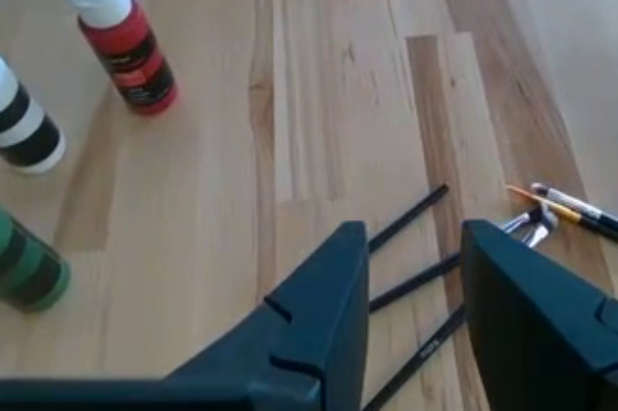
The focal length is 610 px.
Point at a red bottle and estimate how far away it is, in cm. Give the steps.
Position in the image: (113, 23)
Endpoints: (94, 51), (148, 24)
Span in pixels = √((148 − 94)² + (51 − 24)²) = 60 px
Physical span ≈ 3.2 cm
Depth = focal length × physical span / span in pixels = 610 × 3.2 / 60 = 32.5 cm
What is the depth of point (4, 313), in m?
0.316
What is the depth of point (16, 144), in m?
0.331
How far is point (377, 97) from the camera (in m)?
0.383
